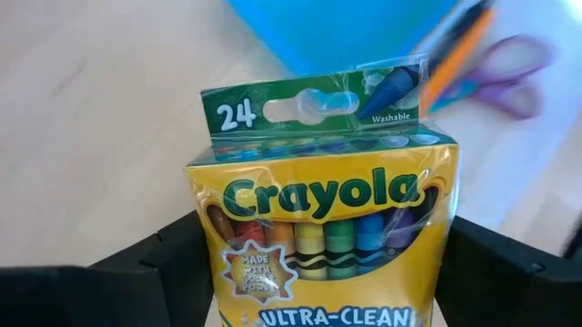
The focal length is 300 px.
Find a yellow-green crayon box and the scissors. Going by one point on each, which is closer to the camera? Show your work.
Yellow-green crayon box: at (322, 177), depth ≈ 7.1 cm
Scissors: at (518, 55), depth ≈ 27.4 cm
Compare the depths: 7.1 < 27.4
Answer: yellow-green crayon box
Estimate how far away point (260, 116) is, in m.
0.09
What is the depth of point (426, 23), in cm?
24.4
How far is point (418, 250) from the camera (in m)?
0.07
